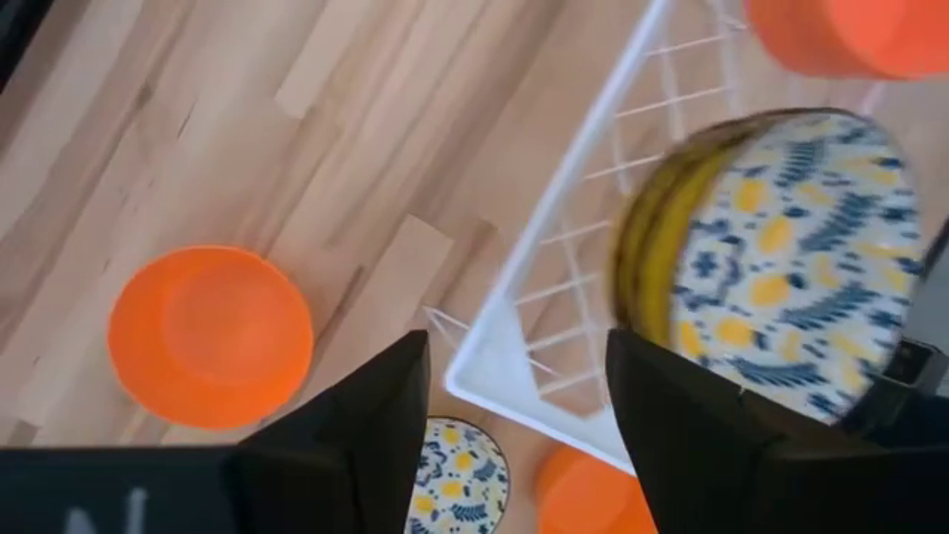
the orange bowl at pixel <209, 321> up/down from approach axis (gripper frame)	Down by 9.2 cm.
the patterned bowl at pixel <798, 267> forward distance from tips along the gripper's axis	9.6 cm.
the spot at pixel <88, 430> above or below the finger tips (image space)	Below.
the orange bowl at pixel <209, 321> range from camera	33.6 cm.
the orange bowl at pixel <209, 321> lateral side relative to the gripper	Left.
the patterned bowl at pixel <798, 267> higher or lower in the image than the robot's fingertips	Higher.
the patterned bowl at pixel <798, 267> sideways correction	Right by 12.7 cm.
